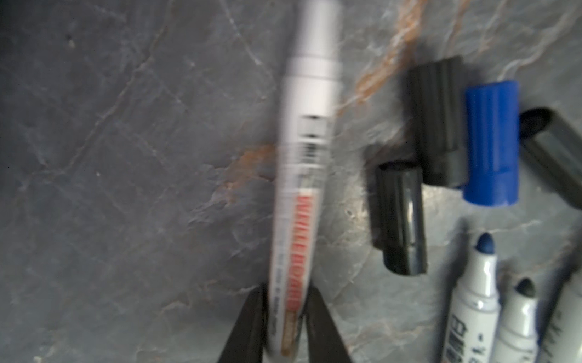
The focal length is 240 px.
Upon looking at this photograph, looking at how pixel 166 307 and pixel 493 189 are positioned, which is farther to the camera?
pixel 166 307

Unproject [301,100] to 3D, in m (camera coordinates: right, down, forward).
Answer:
(0.003, -0.022, 0.069)

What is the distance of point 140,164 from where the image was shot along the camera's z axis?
8.1 centimetres

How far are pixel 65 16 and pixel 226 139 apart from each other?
2.30 inches

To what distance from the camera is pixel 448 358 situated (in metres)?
0.103

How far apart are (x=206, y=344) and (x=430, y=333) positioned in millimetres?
96

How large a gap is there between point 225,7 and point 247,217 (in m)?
0.064

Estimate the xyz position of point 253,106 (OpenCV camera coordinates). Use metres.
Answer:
(-0.012, -0.023, 0.076)

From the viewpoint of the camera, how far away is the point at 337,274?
3.81 inches

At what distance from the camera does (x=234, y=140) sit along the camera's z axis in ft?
0.261

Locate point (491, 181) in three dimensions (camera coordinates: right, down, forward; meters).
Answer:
(0.060, 0.000, 0.075)

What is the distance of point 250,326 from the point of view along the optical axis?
7.2 centimetres

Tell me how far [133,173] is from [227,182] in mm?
33

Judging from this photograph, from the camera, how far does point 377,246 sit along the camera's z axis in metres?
0.094

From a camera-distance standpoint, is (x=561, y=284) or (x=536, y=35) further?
(x=561, y=284)

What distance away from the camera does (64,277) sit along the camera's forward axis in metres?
0.093

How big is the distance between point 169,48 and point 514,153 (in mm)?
108

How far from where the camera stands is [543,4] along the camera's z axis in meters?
0.071

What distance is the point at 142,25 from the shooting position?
0.068 meters

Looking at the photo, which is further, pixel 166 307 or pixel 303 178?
pixel 166 307

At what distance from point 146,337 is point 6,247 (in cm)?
6.3
